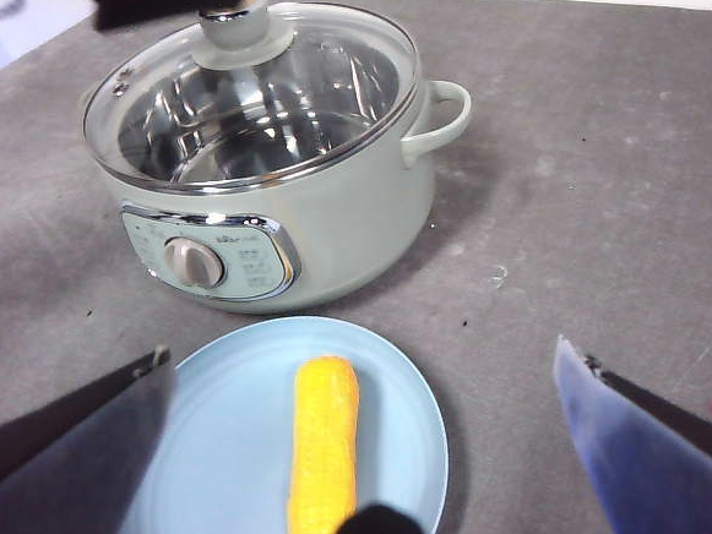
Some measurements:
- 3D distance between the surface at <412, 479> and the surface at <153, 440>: 23 centimeters
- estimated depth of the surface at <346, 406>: 33 centimeters
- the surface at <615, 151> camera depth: 49 centimeters
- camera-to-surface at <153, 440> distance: 12 centimeters
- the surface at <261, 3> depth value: 35 centimeters
